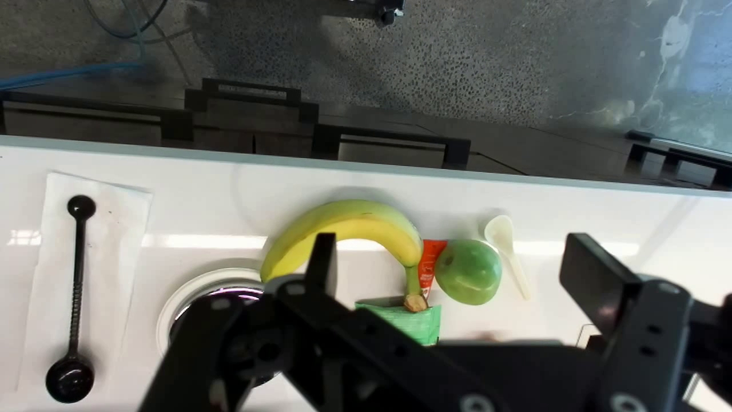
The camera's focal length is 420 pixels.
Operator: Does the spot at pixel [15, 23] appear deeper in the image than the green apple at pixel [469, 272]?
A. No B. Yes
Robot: B.
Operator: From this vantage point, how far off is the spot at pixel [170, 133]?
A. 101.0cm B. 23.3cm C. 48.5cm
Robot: C.
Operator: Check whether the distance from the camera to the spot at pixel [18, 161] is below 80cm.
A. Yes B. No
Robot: A.
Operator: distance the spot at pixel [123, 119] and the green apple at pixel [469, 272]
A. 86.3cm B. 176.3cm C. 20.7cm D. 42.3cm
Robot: D.
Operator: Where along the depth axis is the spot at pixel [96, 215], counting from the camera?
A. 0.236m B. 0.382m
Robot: B.
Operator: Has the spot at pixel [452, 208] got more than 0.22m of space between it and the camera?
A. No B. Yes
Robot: B.
